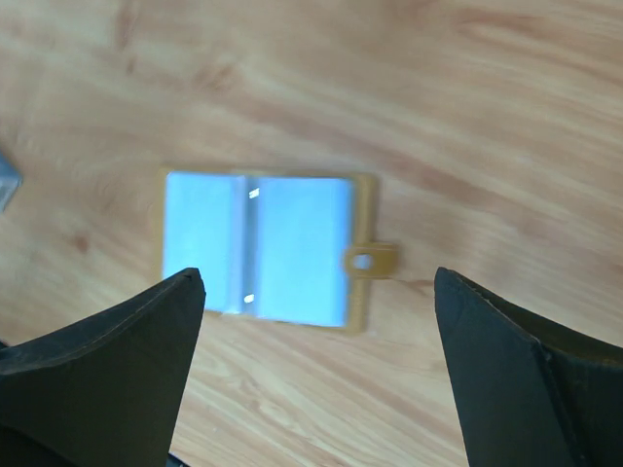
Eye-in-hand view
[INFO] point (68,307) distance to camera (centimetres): 33.9
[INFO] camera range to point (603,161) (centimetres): 22.9
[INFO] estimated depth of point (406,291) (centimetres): 26.4
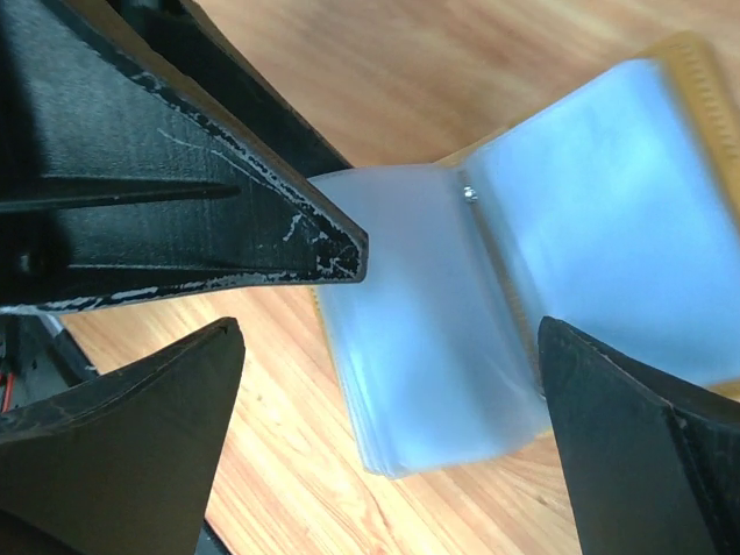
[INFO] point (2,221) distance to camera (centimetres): 10.4
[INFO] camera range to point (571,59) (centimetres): 15.9
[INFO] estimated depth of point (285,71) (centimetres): 22.1
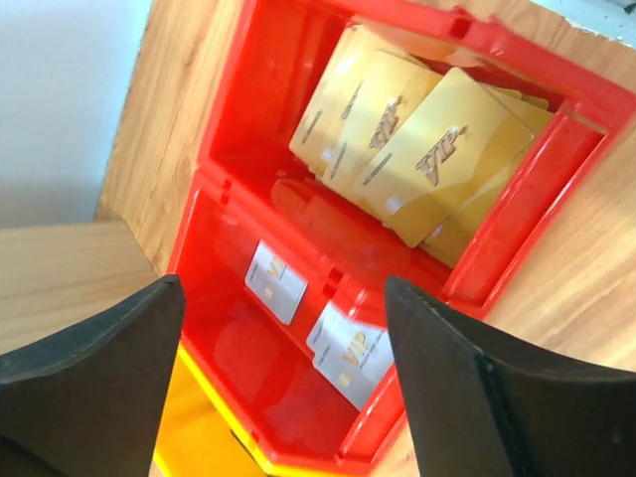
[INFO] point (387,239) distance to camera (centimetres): 25.0
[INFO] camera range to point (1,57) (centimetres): 38.1
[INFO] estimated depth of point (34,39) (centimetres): 38.9
